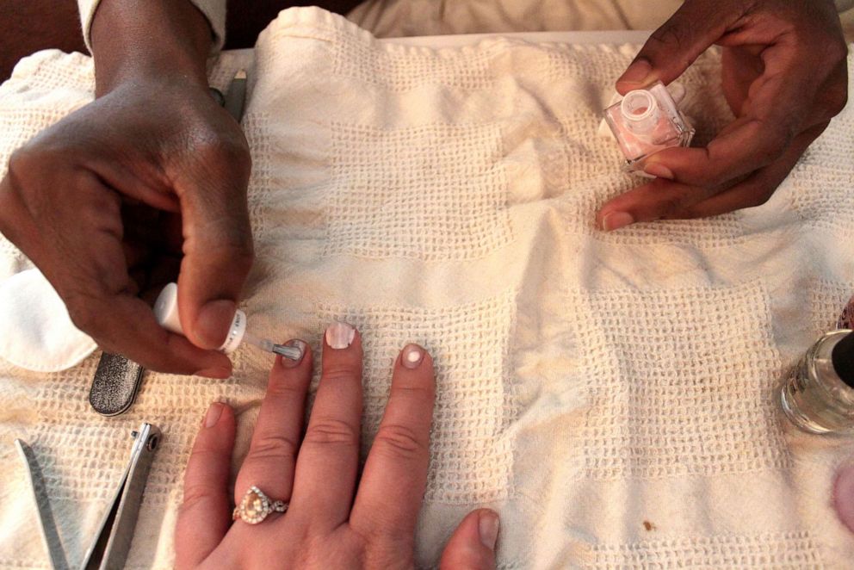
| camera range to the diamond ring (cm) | 26.4 |
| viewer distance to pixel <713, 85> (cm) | 33.5 |
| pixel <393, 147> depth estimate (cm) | 32.8 |
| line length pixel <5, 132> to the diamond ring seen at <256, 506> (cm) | 19.9 |
